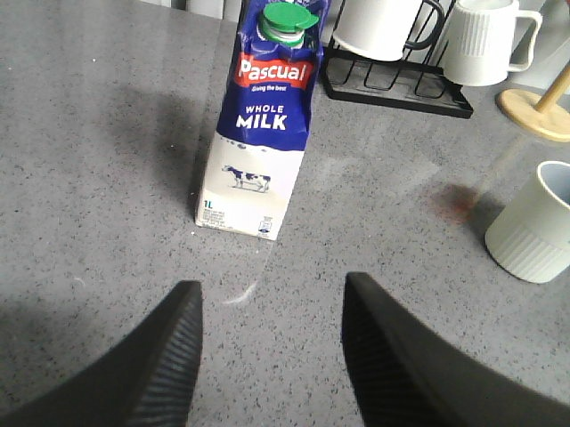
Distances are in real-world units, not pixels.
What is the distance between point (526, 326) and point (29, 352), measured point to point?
about 390 mm
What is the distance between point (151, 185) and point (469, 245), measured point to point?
about 323 mm
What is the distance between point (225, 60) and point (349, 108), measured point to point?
about 184 mm
